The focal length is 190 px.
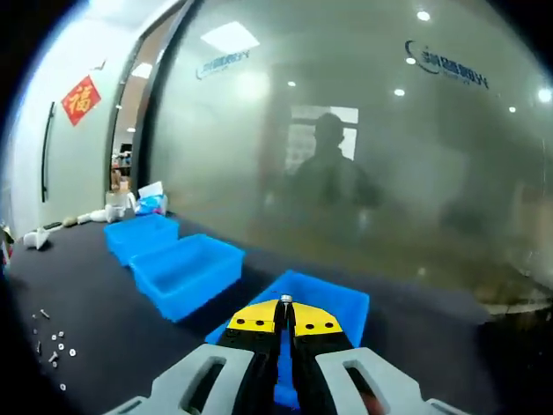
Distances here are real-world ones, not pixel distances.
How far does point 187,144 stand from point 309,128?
0.411 m

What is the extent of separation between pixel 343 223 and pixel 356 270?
0.110 m

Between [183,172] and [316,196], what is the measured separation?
0.450 metres

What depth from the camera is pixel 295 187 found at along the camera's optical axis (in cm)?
40.0

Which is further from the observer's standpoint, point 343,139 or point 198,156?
point 198,156

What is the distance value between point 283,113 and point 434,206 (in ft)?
1.239

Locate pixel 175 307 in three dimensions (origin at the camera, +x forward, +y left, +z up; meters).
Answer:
(0.176, 0.123, -0.118)

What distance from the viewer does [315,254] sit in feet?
1.324

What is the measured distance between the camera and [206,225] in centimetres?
54.7

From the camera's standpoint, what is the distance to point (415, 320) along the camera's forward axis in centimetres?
19.8

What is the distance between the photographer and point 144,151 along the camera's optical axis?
66.4 centimetres

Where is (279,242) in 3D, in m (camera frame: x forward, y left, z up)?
(0.440, -0.007, -0.084)

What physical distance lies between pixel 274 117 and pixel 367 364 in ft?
1.454

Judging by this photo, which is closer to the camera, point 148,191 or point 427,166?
point 427,166

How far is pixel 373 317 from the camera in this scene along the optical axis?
0.727ft

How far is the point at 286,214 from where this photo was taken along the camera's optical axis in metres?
0.419

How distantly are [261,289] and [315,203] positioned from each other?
0.674 ft

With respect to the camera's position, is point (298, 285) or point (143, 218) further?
point (143, 218)

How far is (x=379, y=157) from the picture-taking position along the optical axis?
310 millimetres

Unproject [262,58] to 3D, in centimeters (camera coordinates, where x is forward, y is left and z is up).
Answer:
(38.4, 4.3, 40.2)

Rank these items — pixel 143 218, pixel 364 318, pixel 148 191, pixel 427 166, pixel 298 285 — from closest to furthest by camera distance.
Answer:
pixel 364 318 → pixel 298 285 → pixel 427 166 → pixel 143 218 → pixel 148 191

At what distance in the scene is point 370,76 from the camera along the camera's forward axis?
0.284 meters

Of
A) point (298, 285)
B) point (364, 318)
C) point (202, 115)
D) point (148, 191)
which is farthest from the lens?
point (148, 191)
